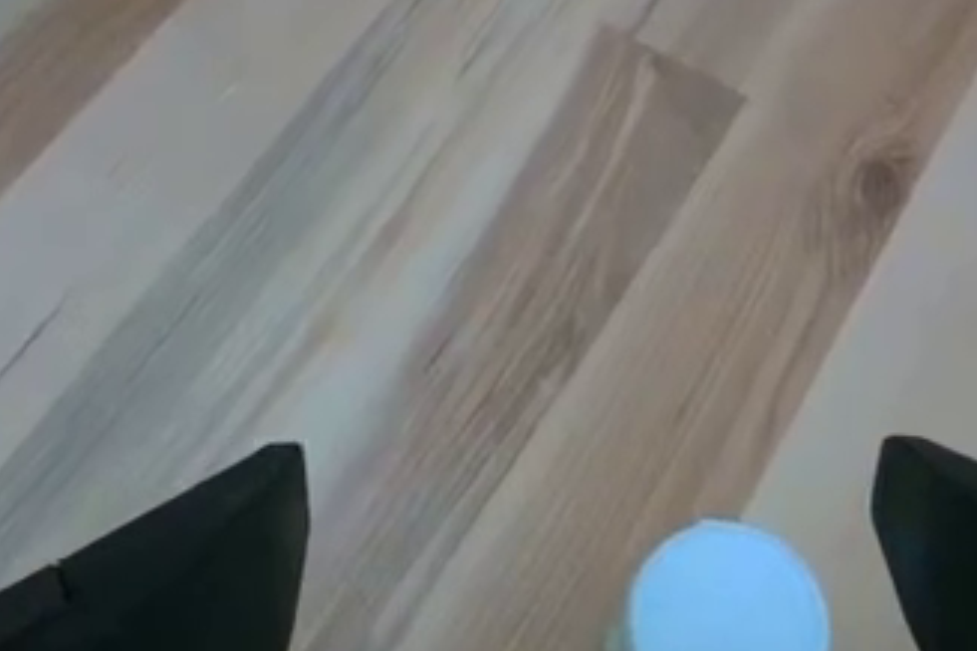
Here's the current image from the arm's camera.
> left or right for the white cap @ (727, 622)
Right, I think.
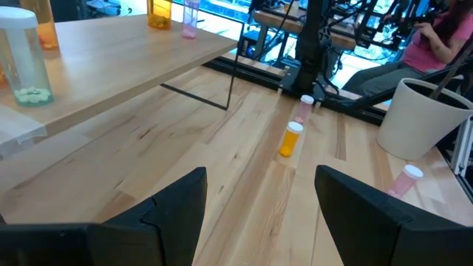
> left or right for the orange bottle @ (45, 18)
Left, I think.
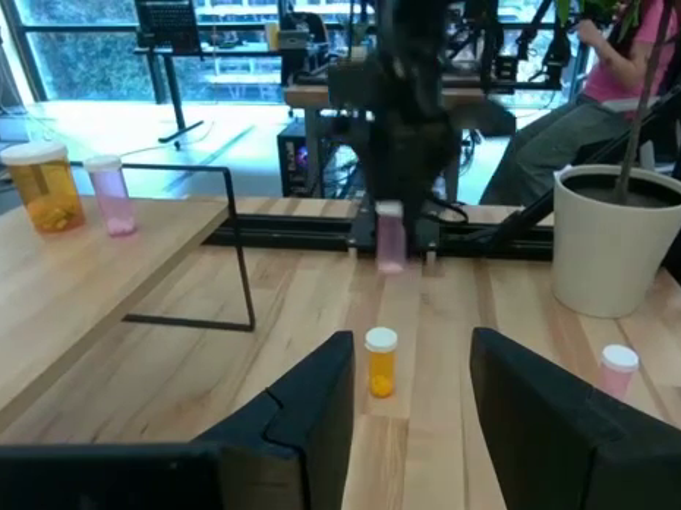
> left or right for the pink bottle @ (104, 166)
Left, I think.
